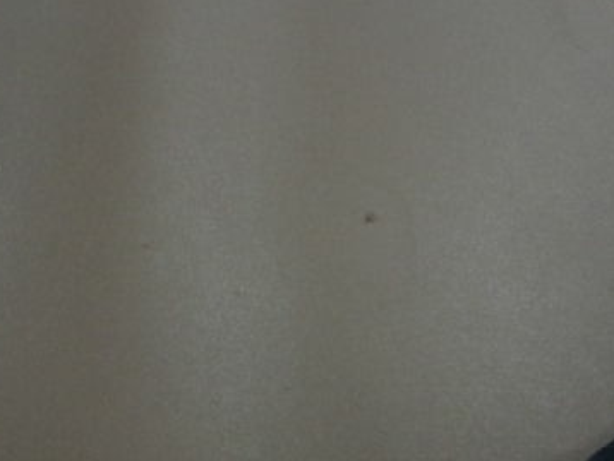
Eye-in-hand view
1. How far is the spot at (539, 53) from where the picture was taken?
It's about 27.5 cm away.
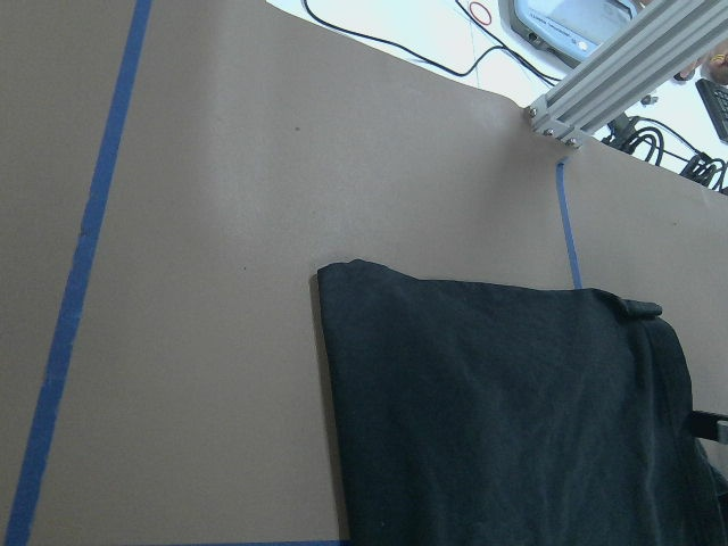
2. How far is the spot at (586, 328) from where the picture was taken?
It's about 45.3 cm away.
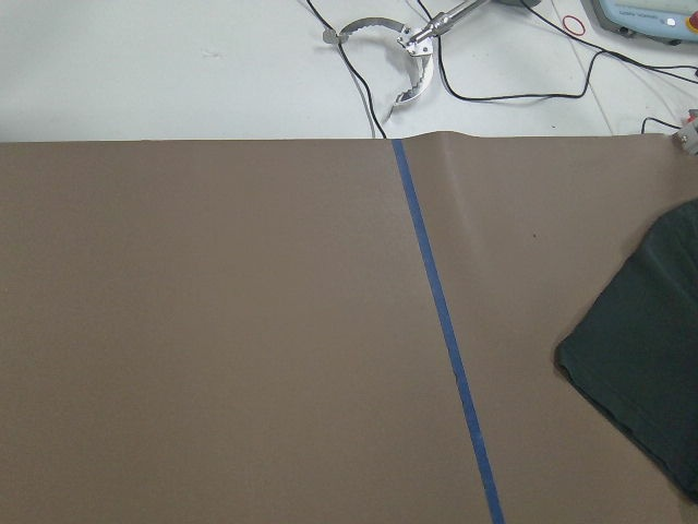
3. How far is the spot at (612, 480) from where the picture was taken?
It's about 41.9 cm away.
